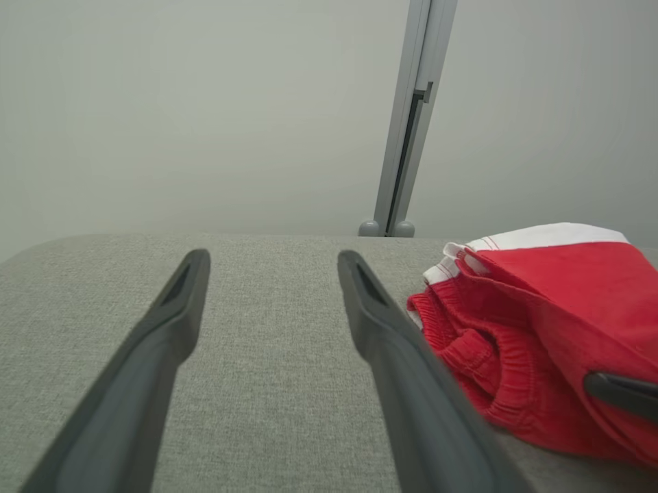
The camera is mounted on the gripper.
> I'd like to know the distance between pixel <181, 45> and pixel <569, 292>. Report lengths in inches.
~23.2in
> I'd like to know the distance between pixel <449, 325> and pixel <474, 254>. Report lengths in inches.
~2.0in
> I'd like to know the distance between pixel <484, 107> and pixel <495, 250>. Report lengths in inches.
~17.4in
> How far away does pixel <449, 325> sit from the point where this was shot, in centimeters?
~23.8cm
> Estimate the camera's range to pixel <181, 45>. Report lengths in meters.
~0.498m
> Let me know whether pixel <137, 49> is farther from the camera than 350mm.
Yep
